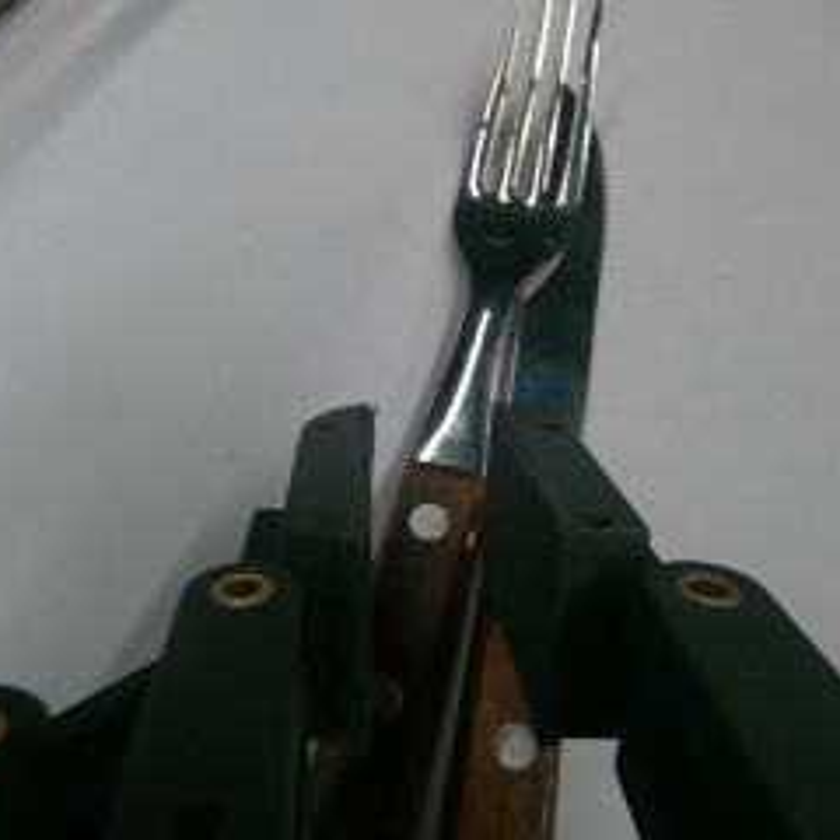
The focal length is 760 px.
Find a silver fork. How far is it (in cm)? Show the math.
Location: (516, 204)
Endpoints: (456, 215), (560, 245)
Apparent span = √((560 - 456)² + (245 - 215)²) = 108 px
True span ≈ 2.2 cm
Distance from the camera = focal length · true span / apparent span = 760 · 2.2 / 108 = 15.5 cm
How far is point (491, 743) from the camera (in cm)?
8.4
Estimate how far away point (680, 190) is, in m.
0.16
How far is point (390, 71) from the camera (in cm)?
17.3
